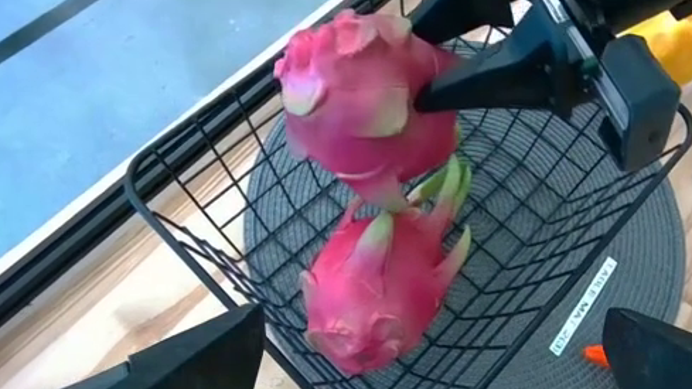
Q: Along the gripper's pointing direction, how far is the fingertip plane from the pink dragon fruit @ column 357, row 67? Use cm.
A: 13 centimeters.
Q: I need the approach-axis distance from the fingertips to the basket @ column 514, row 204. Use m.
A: 0.29 meters.
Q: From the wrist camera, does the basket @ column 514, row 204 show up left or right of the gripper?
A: Right.
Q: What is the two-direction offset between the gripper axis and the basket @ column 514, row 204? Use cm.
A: Right 9 centimeters and down 4 centimeters.
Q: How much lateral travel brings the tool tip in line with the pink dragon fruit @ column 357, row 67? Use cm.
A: Left 3 centimeters.
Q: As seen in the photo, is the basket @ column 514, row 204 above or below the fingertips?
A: Above.
